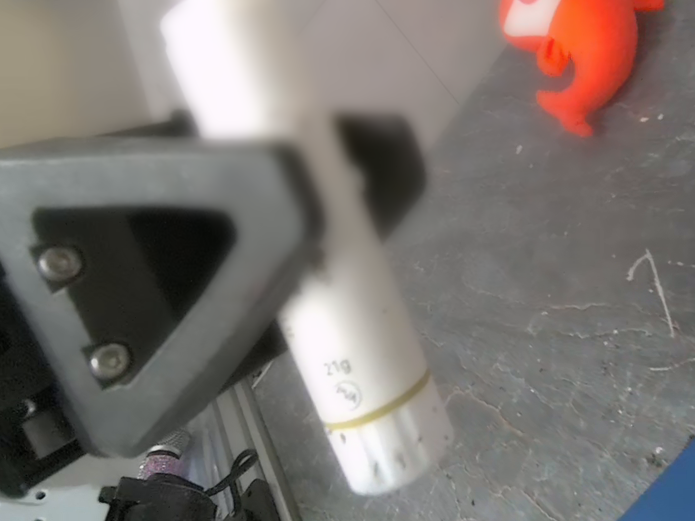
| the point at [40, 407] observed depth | 0.144m |
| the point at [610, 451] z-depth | 0.315m |
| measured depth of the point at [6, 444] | 0.139m |
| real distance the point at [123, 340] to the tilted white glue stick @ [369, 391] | 0.056m |
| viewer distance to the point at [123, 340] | 0.129m |
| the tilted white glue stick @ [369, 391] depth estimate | 0.107m |
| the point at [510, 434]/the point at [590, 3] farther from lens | the point at [590, 3] |
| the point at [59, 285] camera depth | 0.126m |
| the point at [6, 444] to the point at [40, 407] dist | 0.009m |
